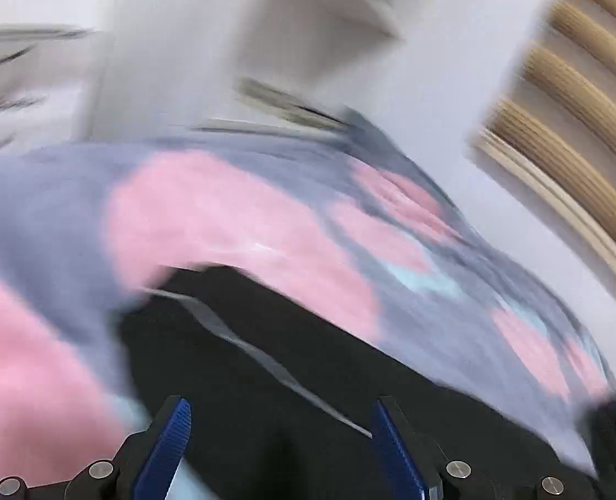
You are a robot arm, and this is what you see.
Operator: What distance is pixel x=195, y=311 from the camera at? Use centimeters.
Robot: 22.3 centimeters
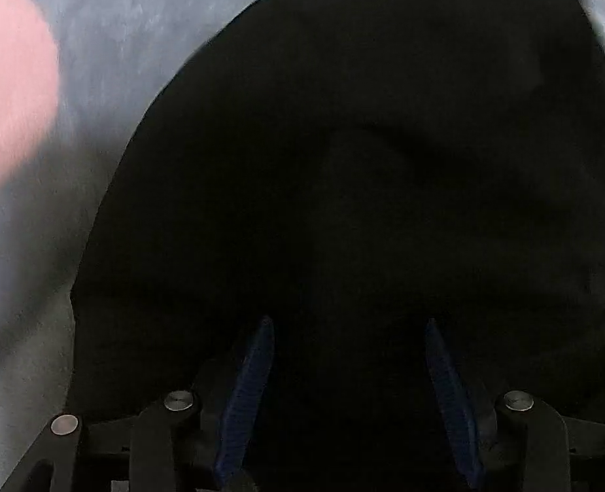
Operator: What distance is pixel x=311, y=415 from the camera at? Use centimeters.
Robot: 11.4 centimeters
